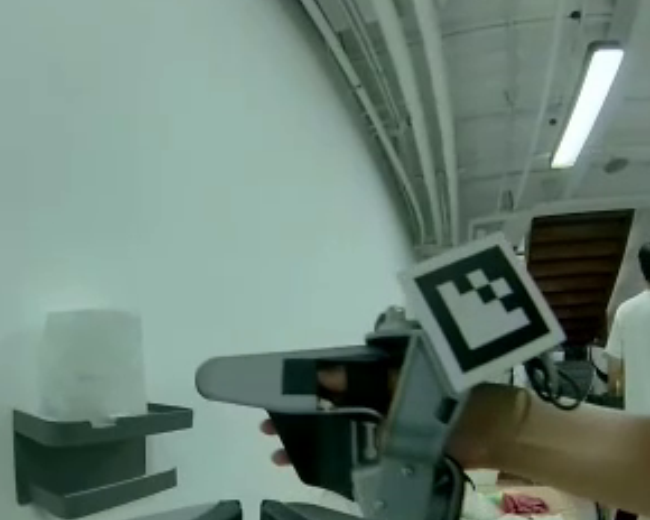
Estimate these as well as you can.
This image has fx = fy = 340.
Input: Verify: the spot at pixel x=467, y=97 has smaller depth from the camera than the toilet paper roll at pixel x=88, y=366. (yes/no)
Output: no
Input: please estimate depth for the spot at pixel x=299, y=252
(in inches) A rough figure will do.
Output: 37in
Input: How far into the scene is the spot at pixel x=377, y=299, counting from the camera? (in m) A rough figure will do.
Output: 1.84m
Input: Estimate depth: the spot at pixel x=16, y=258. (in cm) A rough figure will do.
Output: 26cm
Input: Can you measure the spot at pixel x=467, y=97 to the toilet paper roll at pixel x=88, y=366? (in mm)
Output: 2784mm
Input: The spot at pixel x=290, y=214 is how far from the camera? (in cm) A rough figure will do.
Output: 93cm
